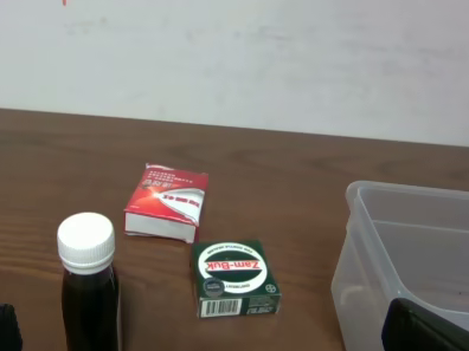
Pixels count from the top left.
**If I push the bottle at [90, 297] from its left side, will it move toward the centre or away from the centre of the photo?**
toward the centre

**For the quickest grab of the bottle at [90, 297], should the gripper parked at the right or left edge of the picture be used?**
left

